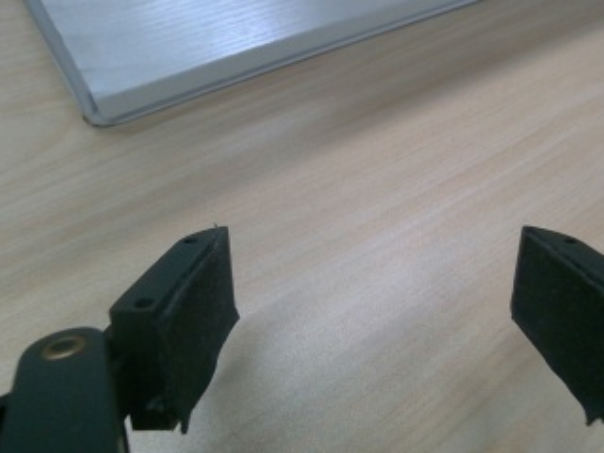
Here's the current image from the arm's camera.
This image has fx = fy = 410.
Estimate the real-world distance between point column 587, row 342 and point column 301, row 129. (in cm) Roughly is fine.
It comes to 13cm.
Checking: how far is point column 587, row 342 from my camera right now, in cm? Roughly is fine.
Point column 587, row 342 sits about 7cm away.
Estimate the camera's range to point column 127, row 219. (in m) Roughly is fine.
Roughly 0.14m.
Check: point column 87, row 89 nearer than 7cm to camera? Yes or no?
no
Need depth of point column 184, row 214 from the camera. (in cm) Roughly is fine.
Depth: 14cm.
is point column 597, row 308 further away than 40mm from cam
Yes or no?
yes
